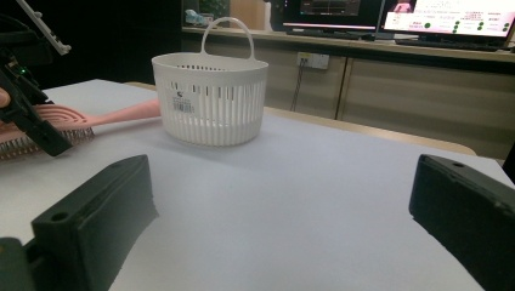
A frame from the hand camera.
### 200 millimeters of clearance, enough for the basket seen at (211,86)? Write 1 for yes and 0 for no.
1

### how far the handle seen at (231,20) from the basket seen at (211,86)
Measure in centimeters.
13.5 centimeters

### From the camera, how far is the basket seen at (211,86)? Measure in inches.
12.1 inches

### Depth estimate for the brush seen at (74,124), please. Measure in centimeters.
33.4 centimeters

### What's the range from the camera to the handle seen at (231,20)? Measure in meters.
0.379 meters

